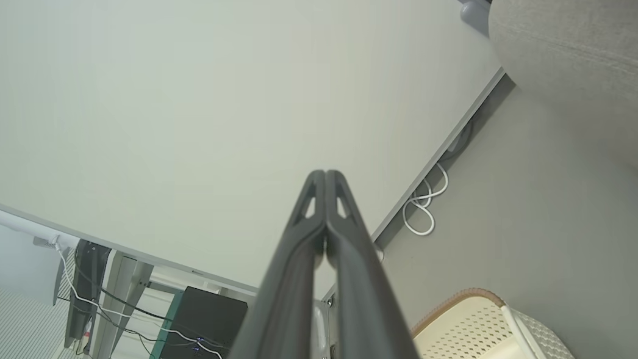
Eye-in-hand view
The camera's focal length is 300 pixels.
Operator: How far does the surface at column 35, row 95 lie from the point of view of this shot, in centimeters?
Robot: 64.7 centimeters.
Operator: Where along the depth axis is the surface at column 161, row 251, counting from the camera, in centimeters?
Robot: 90.7 centimeters.
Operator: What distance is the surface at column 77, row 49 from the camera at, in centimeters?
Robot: 60.2 centimeters.
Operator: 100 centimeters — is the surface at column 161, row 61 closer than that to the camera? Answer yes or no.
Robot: Yes.
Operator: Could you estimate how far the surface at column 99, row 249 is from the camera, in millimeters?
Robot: 988 millimeters.
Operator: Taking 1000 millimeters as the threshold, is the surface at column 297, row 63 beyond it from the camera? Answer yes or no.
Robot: No.
